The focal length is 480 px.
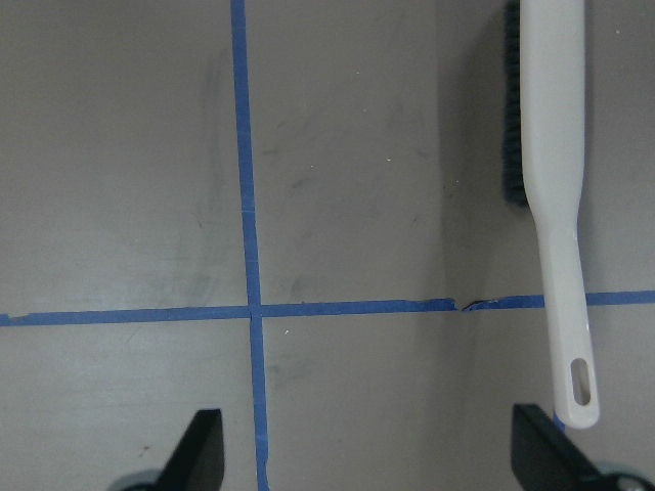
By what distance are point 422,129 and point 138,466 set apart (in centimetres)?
34.7

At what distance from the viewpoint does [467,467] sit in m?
0.386

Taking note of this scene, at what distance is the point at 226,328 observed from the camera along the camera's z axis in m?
0.368

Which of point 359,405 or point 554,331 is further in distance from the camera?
point 359,405

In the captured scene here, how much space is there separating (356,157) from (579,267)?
16.7 centimetres

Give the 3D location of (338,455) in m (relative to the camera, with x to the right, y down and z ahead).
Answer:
(0.008, 0.168, 0.384)

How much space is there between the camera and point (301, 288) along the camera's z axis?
364 millimetres

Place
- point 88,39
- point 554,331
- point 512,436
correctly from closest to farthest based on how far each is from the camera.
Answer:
1. point 512,436
2. point 554,331
3. point 88,39

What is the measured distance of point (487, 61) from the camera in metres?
0.343

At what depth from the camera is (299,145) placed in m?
0.350

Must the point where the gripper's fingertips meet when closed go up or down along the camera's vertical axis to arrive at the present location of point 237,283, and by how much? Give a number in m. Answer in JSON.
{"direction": "up", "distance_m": 0.030}

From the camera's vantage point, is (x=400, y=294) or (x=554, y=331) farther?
(x=400, y=294)

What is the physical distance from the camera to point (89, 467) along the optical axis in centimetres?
38.3

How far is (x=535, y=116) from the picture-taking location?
296 millimetres

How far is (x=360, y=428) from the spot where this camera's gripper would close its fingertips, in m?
0.237

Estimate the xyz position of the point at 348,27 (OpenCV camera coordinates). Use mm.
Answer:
(14, -157, 338)

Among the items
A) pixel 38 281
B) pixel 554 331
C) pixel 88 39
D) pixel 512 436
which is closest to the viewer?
pixel 512 436

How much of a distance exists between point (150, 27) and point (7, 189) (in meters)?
0.161

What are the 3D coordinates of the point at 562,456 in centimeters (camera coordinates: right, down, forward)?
(5.7, 5.1, 11.5)

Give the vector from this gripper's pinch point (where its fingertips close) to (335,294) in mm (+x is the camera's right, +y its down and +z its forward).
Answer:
(-7, -22, 205)

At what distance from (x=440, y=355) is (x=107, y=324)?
10.22 inches

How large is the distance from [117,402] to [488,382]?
0.966ft

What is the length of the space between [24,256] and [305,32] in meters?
0.269

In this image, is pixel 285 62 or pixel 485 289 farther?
pixel 485 289

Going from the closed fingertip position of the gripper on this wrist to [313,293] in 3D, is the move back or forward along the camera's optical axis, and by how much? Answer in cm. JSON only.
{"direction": "forward", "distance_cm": 20.4}

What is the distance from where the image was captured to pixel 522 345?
37.2 cm

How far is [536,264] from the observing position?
0.363 m
